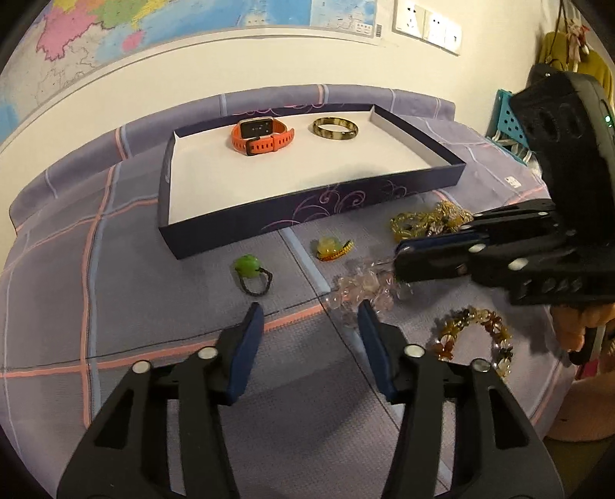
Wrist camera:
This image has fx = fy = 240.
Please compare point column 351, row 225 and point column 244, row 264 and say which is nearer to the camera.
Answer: point column 244, row 264
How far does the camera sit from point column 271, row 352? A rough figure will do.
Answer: 115 mm
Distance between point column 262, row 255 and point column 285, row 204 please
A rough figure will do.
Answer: 38 mm
